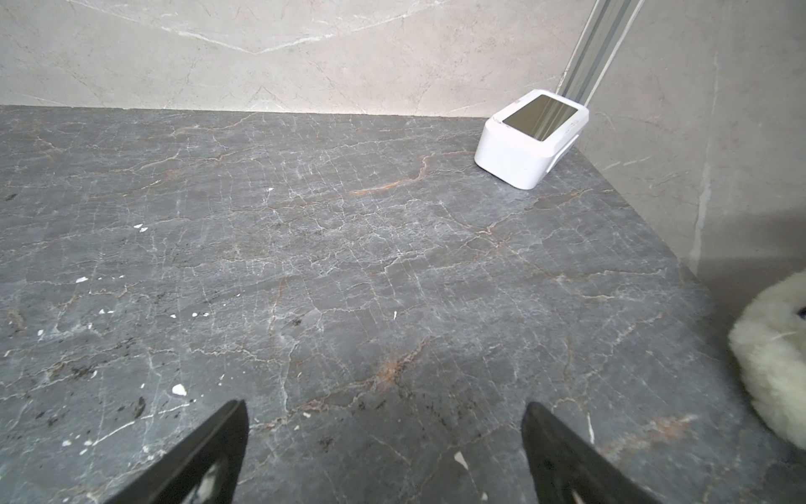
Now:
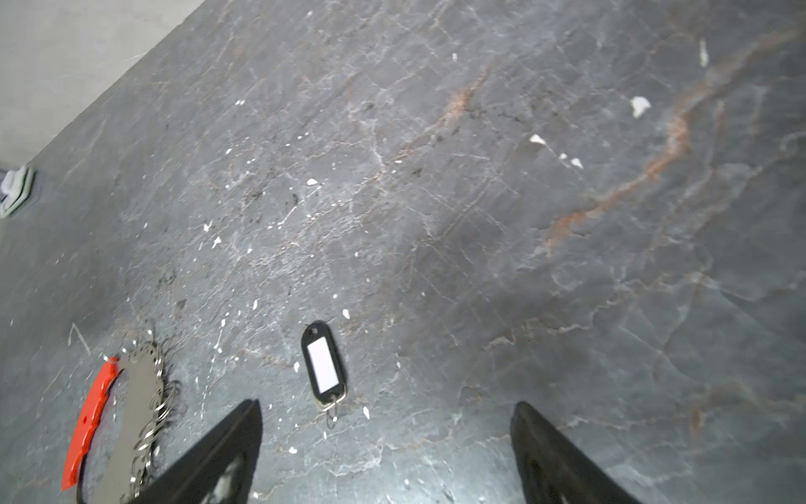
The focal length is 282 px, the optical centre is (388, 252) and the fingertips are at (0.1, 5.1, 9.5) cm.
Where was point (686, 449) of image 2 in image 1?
out of view
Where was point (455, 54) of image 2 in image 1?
[395, 313]
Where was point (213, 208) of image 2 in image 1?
out of view
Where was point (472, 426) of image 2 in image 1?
out of view
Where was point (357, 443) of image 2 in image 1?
out of view
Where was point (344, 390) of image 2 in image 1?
out of view
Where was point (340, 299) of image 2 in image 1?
out of view
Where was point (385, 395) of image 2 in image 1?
out of view
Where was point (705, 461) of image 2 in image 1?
out of view
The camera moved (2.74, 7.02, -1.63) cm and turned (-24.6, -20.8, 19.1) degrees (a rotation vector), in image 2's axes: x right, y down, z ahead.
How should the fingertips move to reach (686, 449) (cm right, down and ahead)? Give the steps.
Same point in image 1: out of view, so can't triangulate
Depth ≈ 11.2 cm
Right of the camera ≈ 11.8 cm
Down from the camera ≈ 7.3 cm
Offset = (right, down, depth) − fingertips = (11.8, 7.3, 11.2) − (0.1, 5.1, 9.5) = (11.7, 2.2, 1.7) cm
Between the fingers? no
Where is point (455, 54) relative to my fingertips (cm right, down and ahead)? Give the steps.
Same point in image 1: (395, 313)
Lens distortion: small, but non-square pixels can throw off triangulation
Depth ≈ 19.6 cm
Right of the camera ≈ 4.7 cm
Down from the camera ≈ -12.8 cm
Offset = (right, down, depth) − fingertips = (4.7, -12.8, 19.6) − (0.1, 5.1, 9.5) = (4.6, -17.9, 10.1) cm
Between the fingers? no
